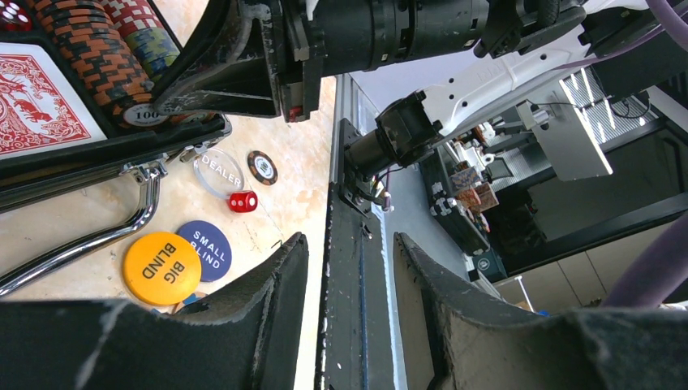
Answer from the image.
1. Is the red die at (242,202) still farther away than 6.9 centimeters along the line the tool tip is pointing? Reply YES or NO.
YES
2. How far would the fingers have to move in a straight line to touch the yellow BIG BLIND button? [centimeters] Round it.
15 centimeters
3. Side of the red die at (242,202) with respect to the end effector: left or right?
Left
